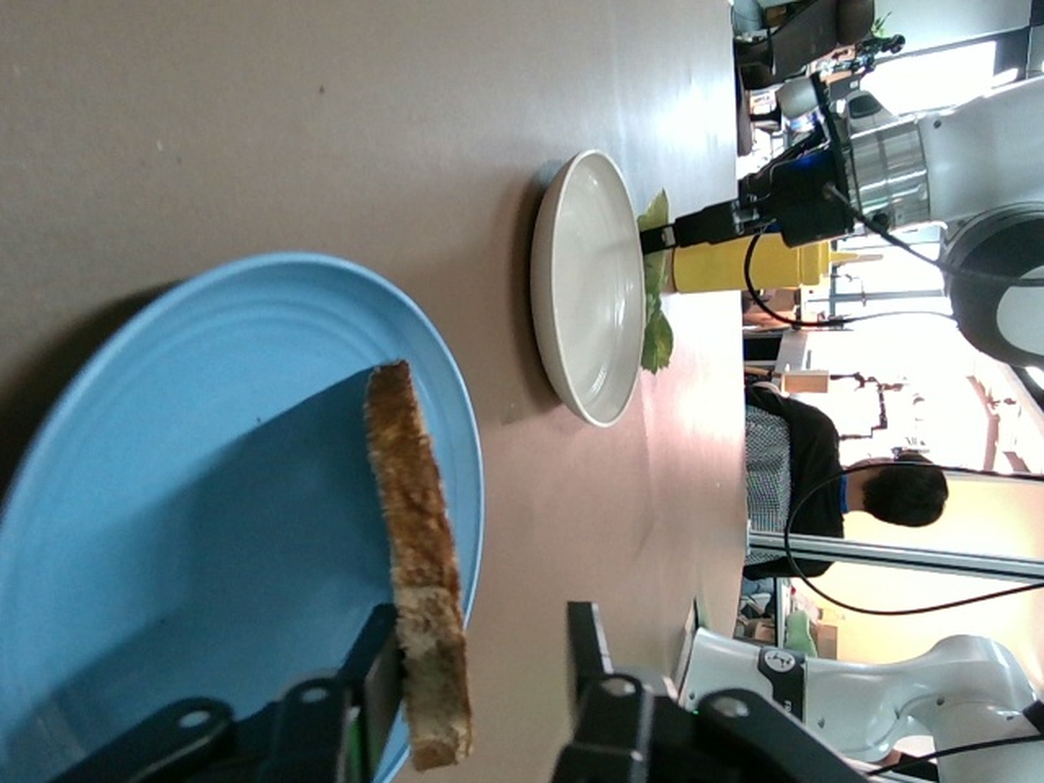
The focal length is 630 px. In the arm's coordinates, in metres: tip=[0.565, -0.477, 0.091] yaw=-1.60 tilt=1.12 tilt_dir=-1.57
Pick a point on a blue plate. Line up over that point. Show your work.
Blue plate: at (196, 490)
Spot straight below the gripper: (232, 585)
Error right in the image ≈ -0.011 m
Error up in the image ≈ 0.034 m
Image right, in the arm's axes = (cos(yaw), sin(yaw)) = (cos(-1.60), sin(-1.60)) = (-0.029, -1.000)
Image up, in the arm's axes = (-sin(yaw), cos(yaw)) = (1.000, -0.029)
Move = error right × image right + error up × image up = -0.011 × (-0.029, -1.000) + 0.034 × (1.000, -0.029) = (0.034, 0.010) m
New position = tip + move = (0.565, -0.477) + (0.034, 0.010) = (0.599, -0.467) m
Length of the move = √(0.034² + 0.010²) = 0.035 m
Lined up before the move (within 0.02 m)? 0.035 ≥ 0.02, so no
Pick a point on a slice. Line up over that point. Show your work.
Slice: at (416, 570)
Spot straight below the gripper: (232, 585)
Error right in the image ≈ -0.013 m (measured parallel to the ground, though from here the point appears right of the landing spot)
Error up in the image ≈ 0.020 m
Image right, in the arm's axes = (cos(yaw), sin(yaw)) = (cos(-1.60), sin(-1.60)) = (-0.029, -1.000)
Image up, in the arm's axes = (-sin(yaw), cos(yaw)) = (1.000, -0.029)
Move = error right × image right + error up × image up = -0.013 × (-0.029, -1.000) + 0.020 × (1.000, -0.029) = (0.020, 0.012) m
New position = tip + move = (0.565, -0.477) + (0.020, 0.012) = (0.585, -0.465) m
Length of the move = √(0.020² + 0.012²) = 0.023 m
Lined up before the move (within 0.02 m)? 0.023 ≥ 0.02, so no
